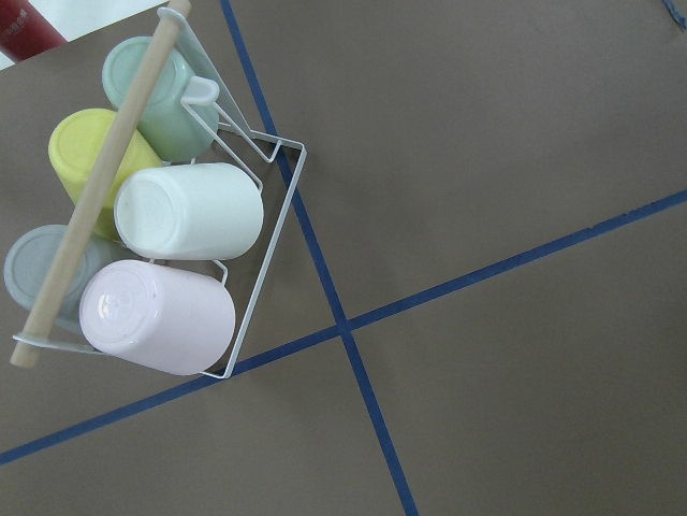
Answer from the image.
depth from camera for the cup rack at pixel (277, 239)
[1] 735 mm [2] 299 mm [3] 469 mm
[3] 469 mm
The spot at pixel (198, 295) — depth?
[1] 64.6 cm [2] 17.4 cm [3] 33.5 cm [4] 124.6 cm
[3] 33.5 cm
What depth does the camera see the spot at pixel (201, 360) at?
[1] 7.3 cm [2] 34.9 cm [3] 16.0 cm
[2] 34.9 cm
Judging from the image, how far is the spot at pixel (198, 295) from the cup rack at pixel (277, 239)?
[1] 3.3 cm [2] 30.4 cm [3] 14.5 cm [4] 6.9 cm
[3] 14.5 cm
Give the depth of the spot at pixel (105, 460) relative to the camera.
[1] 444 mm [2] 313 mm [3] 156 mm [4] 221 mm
[1] 444 mm
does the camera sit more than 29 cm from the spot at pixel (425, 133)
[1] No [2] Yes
[2] Yes
